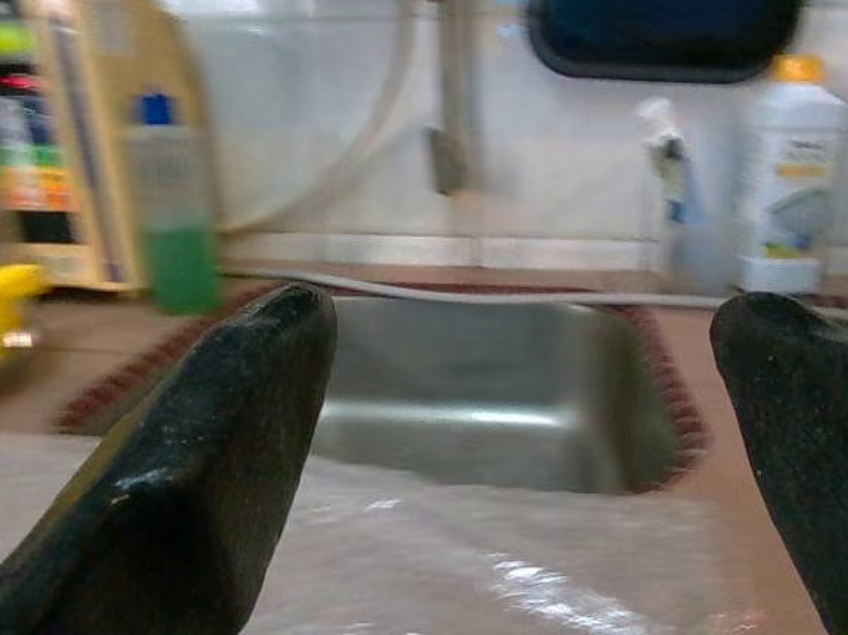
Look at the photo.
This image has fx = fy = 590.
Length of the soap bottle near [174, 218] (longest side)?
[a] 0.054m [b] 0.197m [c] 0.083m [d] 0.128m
[b]
